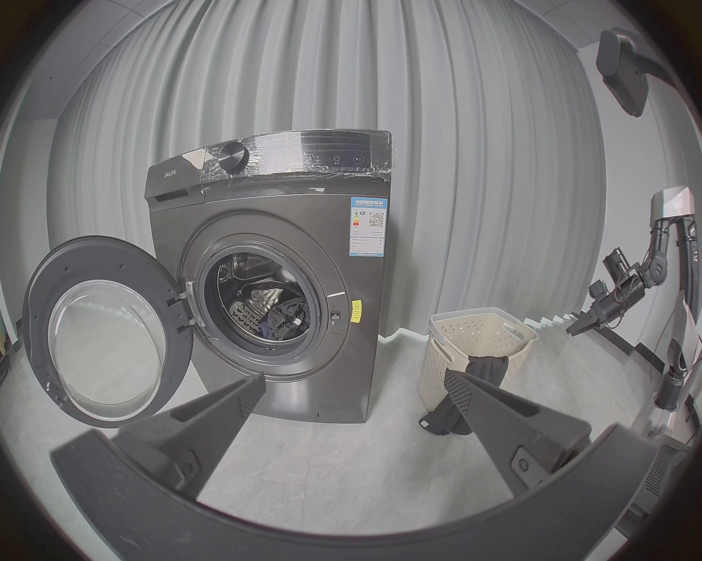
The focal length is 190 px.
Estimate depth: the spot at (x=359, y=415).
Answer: Roughly 551 millimeters.
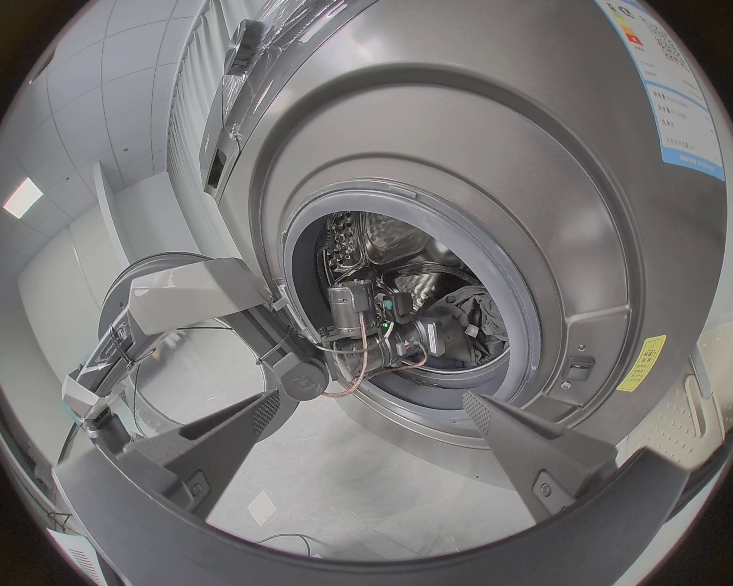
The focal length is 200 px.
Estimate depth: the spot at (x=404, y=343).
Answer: Roughly 251 millimeters.
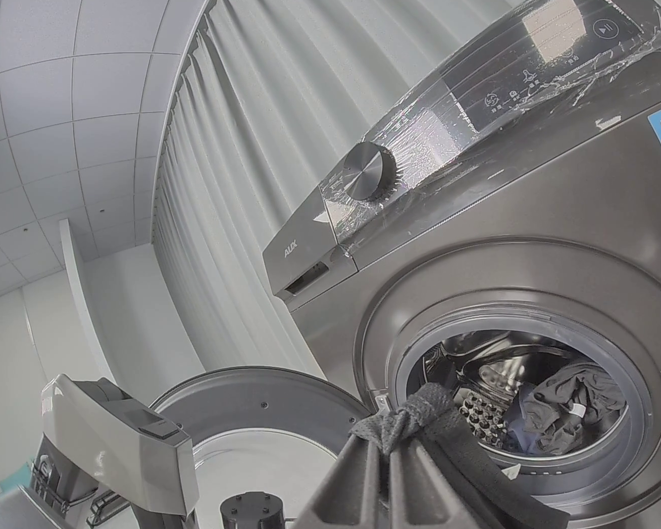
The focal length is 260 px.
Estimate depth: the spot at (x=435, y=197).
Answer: Roughly 218 millimeters.
